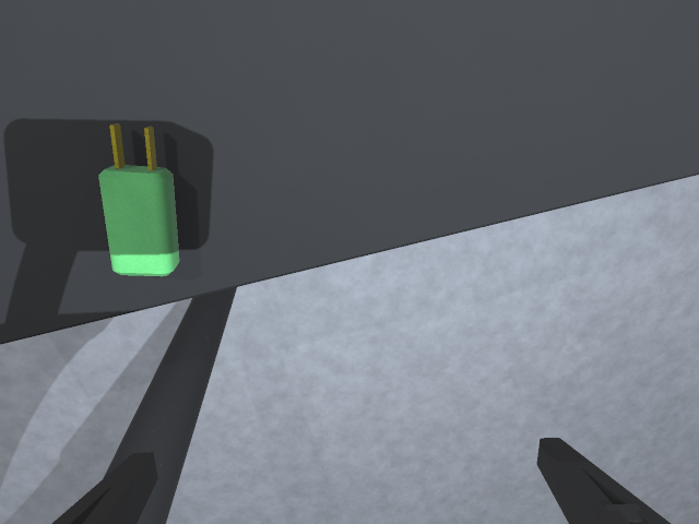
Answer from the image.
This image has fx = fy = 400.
Estimate the distance from the camera to the surface at (679, 310). Give it in centimetres.
Answer: 147 centimeters
How far away from the viewer does the plug at (140, 212) sit? Give it in centimetres.
Answer: 17 centimeters
How far away from the viewer does the surface at (428, 503) sit? Give it in centimetres.
Answer: 174 centimeters
Find the depth of the surface at (377, 495). Give it in centimetres.
Answer: 168 centimeters
Guess how far the surface at (629, 243) is from the lens. Give it in centimetres.
Answer: 133 centimeters
For my depth test, please say which of the surface at (476, 385) and the surface at (413, 163) is the farther object.
Answer: the surface at (476, 385)
